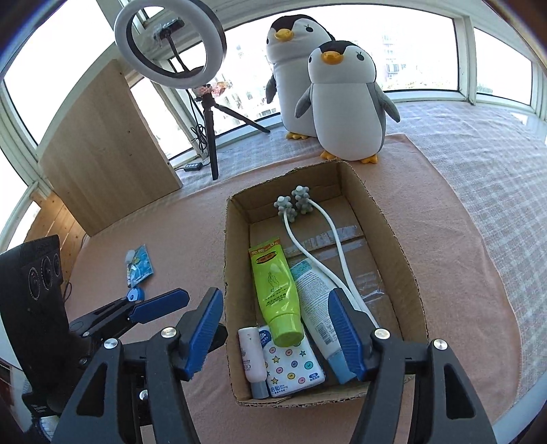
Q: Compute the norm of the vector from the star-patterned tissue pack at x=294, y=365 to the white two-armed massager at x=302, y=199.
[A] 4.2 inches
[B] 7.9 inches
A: B
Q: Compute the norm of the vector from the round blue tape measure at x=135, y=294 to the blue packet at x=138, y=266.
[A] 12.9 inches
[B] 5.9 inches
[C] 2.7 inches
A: C
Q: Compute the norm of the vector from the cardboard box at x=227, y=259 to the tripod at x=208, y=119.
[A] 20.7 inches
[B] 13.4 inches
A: B
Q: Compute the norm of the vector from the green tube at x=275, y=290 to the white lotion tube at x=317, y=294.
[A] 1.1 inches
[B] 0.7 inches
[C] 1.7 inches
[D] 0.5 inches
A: C
